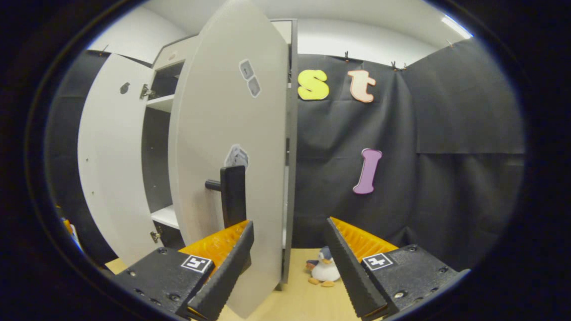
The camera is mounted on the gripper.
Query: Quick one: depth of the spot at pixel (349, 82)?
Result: Its depth is about 83.5 centimeters.
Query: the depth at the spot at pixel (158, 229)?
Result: Close to 40.8 centimeters.
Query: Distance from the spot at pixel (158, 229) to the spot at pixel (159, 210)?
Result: I'd say 8.9 centimeters.
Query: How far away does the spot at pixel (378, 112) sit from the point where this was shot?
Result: Estimated at 82.1 centimeters.
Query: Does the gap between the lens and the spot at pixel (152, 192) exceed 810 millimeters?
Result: No
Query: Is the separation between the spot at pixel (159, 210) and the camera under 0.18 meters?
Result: No
